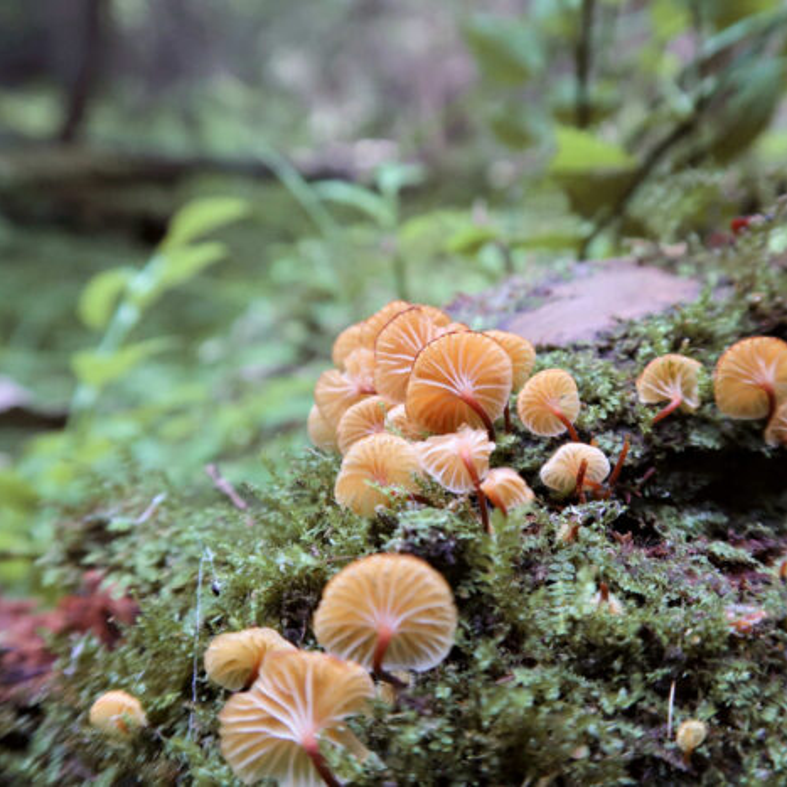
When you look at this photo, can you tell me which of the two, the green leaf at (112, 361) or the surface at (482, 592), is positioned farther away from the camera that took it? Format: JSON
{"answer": "green leaf at (112, 361)"}
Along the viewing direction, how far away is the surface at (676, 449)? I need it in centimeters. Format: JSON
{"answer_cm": 9.1}
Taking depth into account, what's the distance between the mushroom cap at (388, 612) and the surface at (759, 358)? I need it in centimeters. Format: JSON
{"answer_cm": 5.0}
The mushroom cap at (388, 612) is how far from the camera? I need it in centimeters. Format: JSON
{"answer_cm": 6.7}
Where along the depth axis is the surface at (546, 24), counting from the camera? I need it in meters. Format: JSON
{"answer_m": 0.179}
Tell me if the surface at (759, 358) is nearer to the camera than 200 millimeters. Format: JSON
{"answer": true}
